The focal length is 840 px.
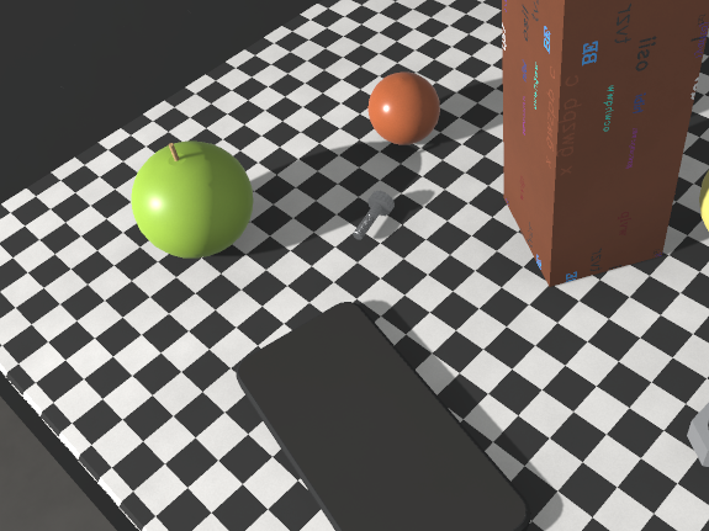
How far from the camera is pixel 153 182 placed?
1.423 feet

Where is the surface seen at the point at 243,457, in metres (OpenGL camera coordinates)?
(-0.050, -0.088, -0.387)

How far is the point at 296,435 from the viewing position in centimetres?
38.1

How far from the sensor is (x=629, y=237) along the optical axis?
16.07 inches

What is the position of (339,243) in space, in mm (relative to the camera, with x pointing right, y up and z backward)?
(-8, 12, -464)

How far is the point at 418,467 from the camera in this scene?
1.186 feet

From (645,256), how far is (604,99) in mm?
116

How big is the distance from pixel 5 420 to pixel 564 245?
1132mm

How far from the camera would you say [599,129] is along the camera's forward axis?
350 mm

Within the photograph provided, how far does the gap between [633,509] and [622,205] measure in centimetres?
13.8

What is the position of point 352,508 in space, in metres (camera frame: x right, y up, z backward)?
(-0.001, -0.102, -0.354)

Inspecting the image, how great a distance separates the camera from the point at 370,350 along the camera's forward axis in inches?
15.93

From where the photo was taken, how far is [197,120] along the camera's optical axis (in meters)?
0.55

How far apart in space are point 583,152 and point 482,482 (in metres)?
0.15

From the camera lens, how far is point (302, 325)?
1.379 ft

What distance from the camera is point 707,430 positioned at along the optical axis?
34.7cm

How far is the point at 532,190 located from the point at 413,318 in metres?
0.09
